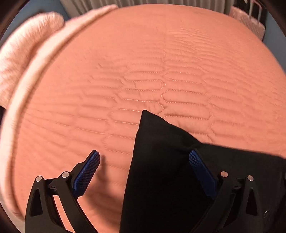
1. Now find how far the spot at x=186, y=125 is from the spot at x=99, y=106.
(A) 1.6 inches
(B) 4.9 inches
(C) 2.8 inches
(D) 0.9 inches
B
2. Calculate the distance from the spot at x=224, y=71 to the spot at x=158, y=97.
(A) 5.7 inches
(B) 2.6 inches
A
3. Not the pixel distance, the real one: how far is the spot at x=138, y=162 from the spot at x=201, y=118?
(A) 3.7 inches
(B) 2.0 inches
A
4. Guess how far the spot at x=188, y=135 is from the lens.
(A) 4.8 inches
(B) 7.2 inches
A
5. More than 3 inches between the camera and the spot at x=138, y=162?
(A) Yes
(B) No
A
6. Give the depth of the spot at x=186, y=125 relative to the camera.
(A) 5.1 inches
(B) 1.2 inches
(C) 2.5 inches
A
7. Say the depth of the spot at x=224, y=71.
(A) 2.3 inches
(B) 6.0 inches
(C) 3.7 inches
B
8. Depth estimate for the spot at x=158, y=97, please.
(A) 5.8 inches
(B) 12.2 inches
(C) 2.8 inches
A
